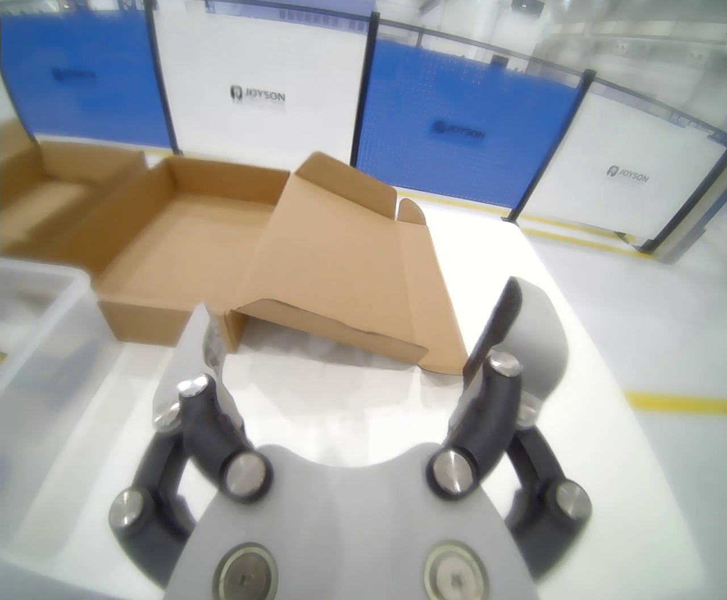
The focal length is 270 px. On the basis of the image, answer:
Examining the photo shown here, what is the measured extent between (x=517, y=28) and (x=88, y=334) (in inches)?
101.75

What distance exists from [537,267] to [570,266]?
85.23 inches

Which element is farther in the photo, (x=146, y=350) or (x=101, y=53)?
(x=101, y=53)

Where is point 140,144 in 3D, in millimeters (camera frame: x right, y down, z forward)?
(-1858, -1247, 2227)

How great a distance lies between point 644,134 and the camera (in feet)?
6.431

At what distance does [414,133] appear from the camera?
206.1 cm

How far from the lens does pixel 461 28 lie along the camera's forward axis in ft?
5.447

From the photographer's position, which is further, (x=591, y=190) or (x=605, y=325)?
(x=591, y=190)

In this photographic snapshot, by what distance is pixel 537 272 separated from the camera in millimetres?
489

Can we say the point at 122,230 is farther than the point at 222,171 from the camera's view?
No

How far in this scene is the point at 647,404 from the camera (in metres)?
1.353

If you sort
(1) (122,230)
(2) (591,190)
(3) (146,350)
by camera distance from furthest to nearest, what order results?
(2) (591,190) > (1) (122,230) > (3) (146,350)

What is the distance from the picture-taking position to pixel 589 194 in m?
2.353

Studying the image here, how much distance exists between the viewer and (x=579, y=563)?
201mm

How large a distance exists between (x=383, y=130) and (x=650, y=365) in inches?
93.67

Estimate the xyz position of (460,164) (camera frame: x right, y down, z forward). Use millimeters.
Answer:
(847, -1034, 2218)

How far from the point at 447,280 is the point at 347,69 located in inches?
80.99

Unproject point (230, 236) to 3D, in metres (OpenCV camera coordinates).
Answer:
(-0.199, -0.083, 0.422)

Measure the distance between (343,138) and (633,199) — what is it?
2.700m

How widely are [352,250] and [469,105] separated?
2155 mm

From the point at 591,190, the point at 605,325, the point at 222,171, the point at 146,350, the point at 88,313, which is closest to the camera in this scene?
the point at 88,313

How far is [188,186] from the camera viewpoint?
0.484 meters

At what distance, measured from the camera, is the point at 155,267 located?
0.356 m
